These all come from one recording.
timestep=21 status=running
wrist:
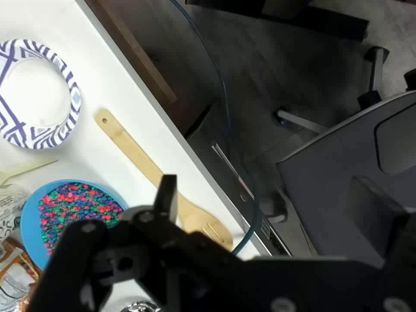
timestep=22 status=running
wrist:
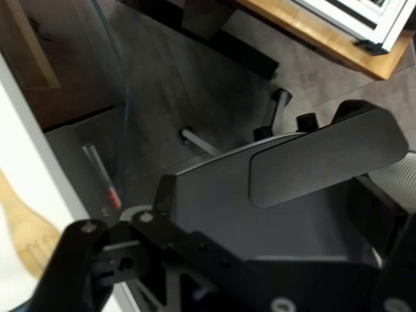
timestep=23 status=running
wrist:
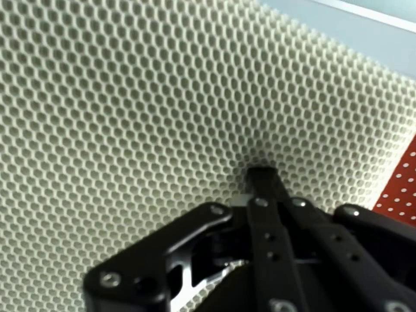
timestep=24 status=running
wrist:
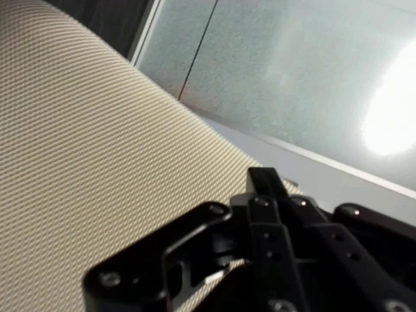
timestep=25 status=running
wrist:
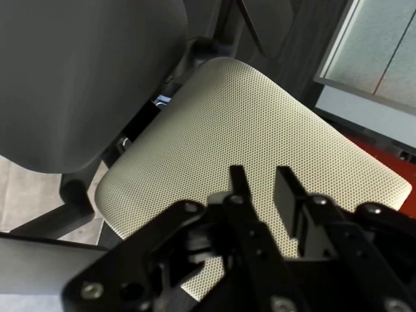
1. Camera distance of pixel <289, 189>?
Roughly 14.7cm.
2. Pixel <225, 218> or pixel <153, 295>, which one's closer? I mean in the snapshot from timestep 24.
Pixel <153, 295>.
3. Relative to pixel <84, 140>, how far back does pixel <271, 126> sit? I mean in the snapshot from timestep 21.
Roughly 74.6cm.
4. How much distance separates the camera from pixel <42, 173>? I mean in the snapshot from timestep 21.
Roughly 48.5cm.
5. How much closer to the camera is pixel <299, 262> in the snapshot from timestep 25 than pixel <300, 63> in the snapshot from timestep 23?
5.3cm.
